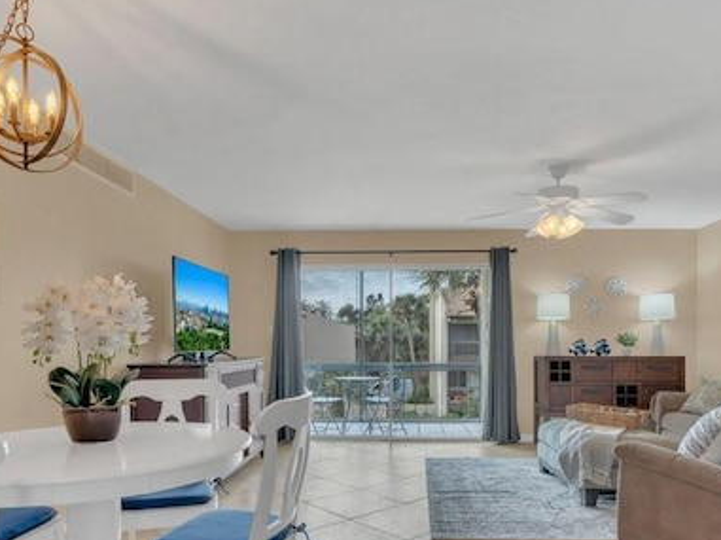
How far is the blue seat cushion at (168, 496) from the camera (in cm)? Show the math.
Opposite edges: (121, 505), (214, 492)
Physical size: about 37.3 cm
Apparent size = sqrt((214 - 121)^2 + (505 - 492)^2) = 94 px
Focal length: about 550 px
Depth = focal length * physical size / apparent size = 550 * 37.3 / 94 = 218.2 cm
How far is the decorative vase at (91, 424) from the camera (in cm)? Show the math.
Opposite edges: (63, 423), (121, 421)
Physical size: about 19.3 cm
Apparent size = sqrt((121 - 63)^2 + (423 - 421)^2) = 58 px
Depth = focal length * physical size / apparent size = 550 * 19.3 / 58 = 183.0 cm
